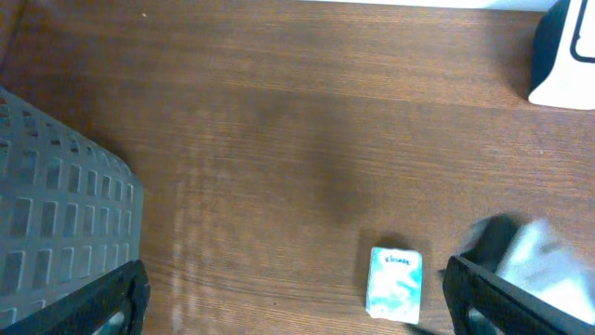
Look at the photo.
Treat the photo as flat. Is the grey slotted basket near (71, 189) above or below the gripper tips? The grey slotted basket near (71, 189) appears above the gripper tips in the photo.
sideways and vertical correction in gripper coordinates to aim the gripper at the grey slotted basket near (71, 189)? It's 19.7 centimetres left and 5.8 centimetres down in the gripper's frame.
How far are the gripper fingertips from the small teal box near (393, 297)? 28.0 centimetres.
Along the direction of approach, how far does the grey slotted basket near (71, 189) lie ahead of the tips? Looks like 15.3 centimetres.
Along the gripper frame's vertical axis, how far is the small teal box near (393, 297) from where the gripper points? The TCP, moving up or down in the tool frame to center on the small teal box near (393, 297), needs to go 20.1 centimetres down.
